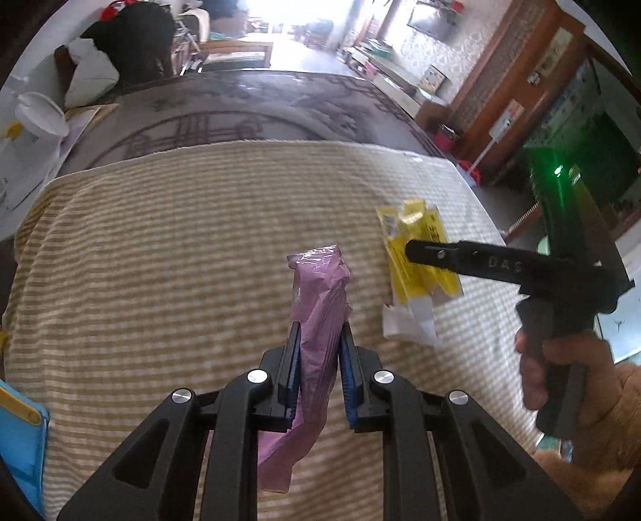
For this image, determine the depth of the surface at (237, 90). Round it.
Approximately 37 centimeters.
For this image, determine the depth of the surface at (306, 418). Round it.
Approximately 10 centimeters.
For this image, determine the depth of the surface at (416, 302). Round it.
Approximately 22 centimeters.
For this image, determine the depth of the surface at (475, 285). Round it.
Approximately 28 centimeters.
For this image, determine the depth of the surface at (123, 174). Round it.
Approximately 22 centimeters.
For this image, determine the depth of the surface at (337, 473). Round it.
Approximately 15 centimeters.
